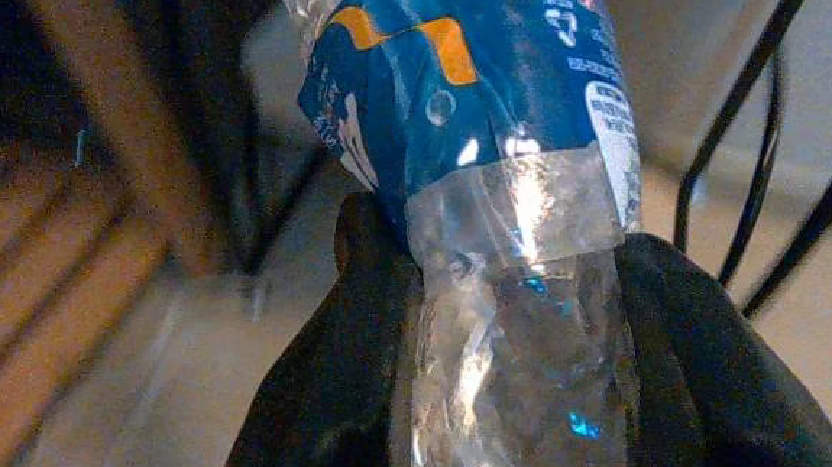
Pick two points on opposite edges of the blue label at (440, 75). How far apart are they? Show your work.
True size ≈ 5.2 cm
Opposite edges: (311, 119), (609, 20)
Apparent size = √((609 - 311)² + (119 - 20)²) = 314 px
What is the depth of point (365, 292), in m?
0.074
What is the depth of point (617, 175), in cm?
8.3
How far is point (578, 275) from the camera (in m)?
0.084
